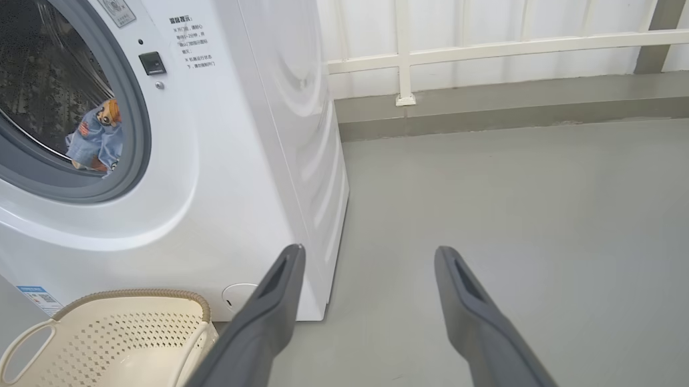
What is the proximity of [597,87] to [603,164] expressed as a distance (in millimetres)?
399

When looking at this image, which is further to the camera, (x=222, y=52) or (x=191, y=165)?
(x=191, y=165)

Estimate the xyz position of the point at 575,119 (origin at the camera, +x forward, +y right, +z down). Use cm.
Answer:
(97.5, 71.7, -23.2)

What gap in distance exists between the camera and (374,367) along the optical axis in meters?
0.483

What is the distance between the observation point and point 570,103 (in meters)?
0.968

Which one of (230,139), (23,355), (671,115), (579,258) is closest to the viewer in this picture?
(230,139)

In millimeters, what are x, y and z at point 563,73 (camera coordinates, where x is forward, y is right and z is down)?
(1132, 787, -433)

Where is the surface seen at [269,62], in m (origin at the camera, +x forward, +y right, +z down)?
(0.390, -0.088, -0.155)

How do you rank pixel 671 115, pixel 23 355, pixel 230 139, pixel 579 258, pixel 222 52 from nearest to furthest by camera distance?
pixel 222 52
pixel 230 139
pixel 23 355
pixel 579 258
pixel 671 115

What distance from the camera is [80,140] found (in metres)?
0.470

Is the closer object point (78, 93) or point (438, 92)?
point (78, 93)

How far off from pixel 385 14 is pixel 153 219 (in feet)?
2.953

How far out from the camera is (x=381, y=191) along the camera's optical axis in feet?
2.818

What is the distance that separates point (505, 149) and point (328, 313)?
69.3cm

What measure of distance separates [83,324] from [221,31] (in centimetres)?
53.7

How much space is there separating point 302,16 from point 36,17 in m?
0.463

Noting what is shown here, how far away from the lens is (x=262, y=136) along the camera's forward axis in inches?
14.32

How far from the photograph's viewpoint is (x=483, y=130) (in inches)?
40.86

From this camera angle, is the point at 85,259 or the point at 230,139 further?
the point at 85,259

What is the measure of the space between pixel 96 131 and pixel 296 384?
0.472 m

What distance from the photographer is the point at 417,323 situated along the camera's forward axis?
532mm

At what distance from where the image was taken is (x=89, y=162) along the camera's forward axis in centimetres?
47.9

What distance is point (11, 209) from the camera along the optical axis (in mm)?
491
